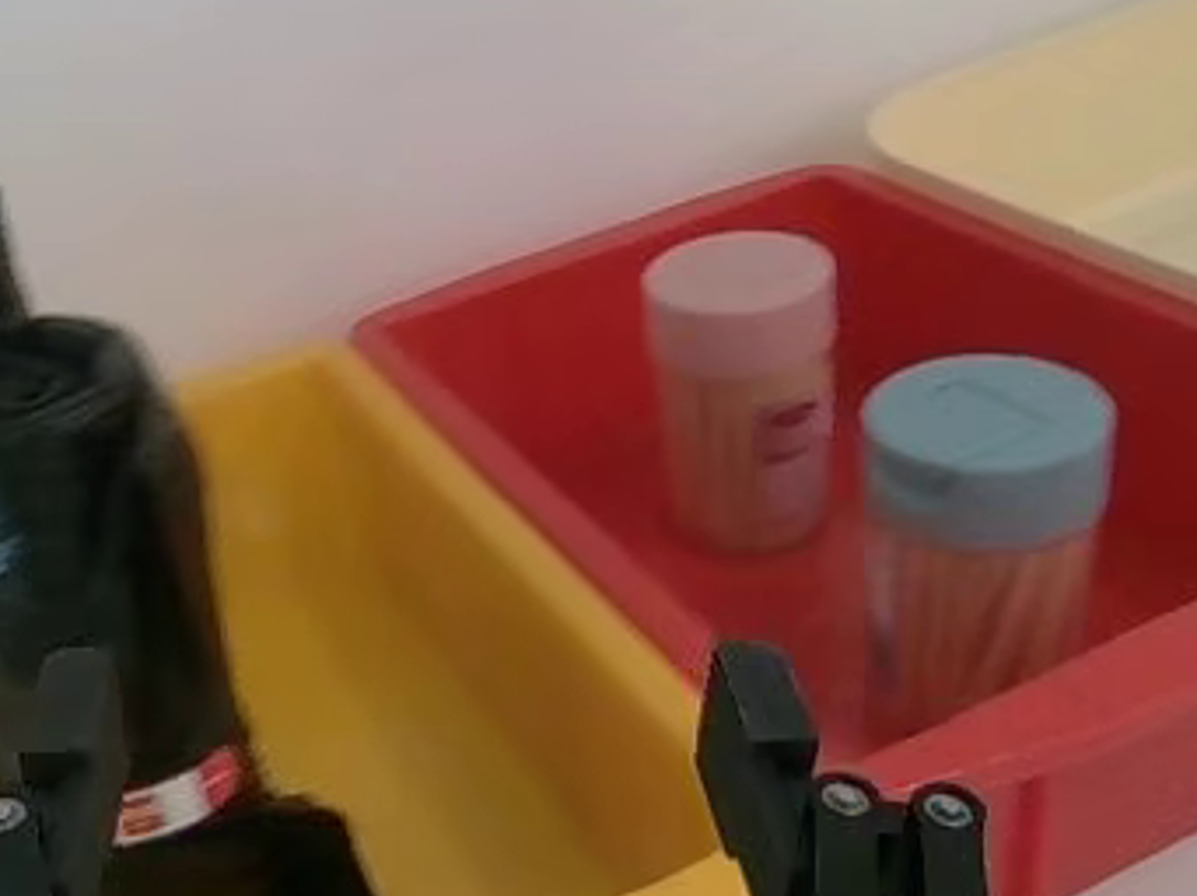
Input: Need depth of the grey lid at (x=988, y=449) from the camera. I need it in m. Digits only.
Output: 0.296
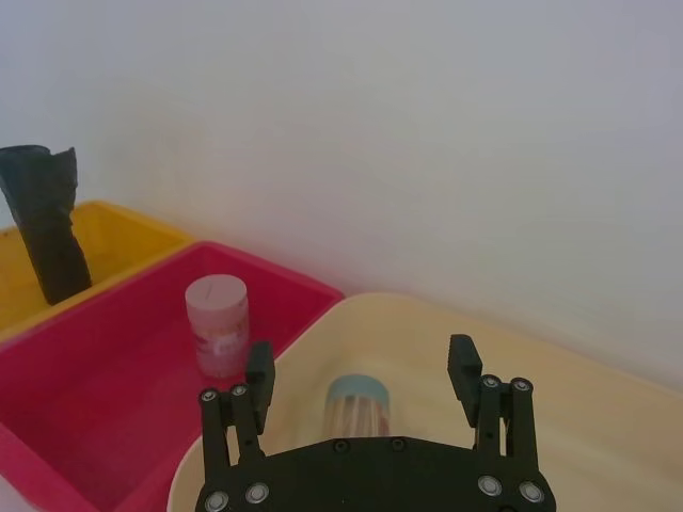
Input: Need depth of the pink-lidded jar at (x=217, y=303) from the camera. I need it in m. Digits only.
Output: 0.329
